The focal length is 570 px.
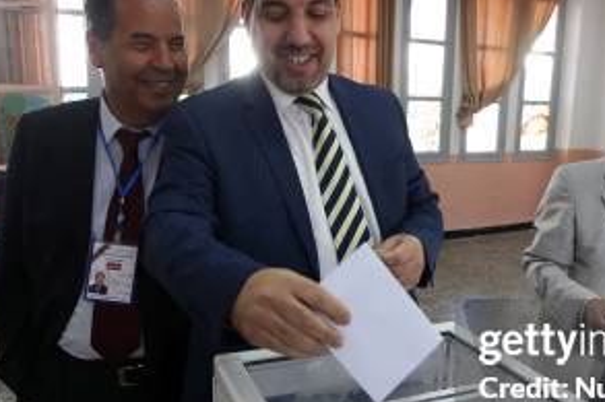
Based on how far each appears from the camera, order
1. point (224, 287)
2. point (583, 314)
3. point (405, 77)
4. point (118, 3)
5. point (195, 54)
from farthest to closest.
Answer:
point (405, 77) > point (195, 54) > point (583, 314) > point (118, 3) > point (224, 287)

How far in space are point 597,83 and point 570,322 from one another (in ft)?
20.6

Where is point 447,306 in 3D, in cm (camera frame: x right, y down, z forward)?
(104, 76, 401)

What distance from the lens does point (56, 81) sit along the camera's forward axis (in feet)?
14.2

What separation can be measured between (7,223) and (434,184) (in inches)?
205

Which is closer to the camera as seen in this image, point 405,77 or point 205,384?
point 205,384

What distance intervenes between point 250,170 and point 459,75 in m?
5.69

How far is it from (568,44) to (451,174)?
7.45 feet

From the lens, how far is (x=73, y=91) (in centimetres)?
456

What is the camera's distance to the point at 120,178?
4.01 ft

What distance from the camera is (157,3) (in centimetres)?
118

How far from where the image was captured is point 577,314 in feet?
5.01

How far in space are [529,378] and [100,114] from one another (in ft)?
3.35

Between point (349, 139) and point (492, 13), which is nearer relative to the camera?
point (349, 139)

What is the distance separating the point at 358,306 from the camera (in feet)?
2.09

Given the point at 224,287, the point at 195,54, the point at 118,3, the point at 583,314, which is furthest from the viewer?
the point at 195,54

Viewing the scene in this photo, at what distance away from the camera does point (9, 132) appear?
428 cm

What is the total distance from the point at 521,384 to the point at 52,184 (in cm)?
98

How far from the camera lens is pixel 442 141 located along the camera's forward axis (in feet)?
20.4

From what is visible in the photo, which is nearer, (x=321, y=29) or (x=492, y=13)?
(x=321, y=29)

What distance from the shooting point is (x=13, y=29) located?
4223 millimetres

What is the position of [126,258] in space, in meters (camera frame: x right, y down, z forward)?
(-0.35, 0.12, 1.19)

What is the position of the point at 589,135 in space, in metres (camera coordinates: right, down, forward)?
(3.59, -0.82, 6.94)
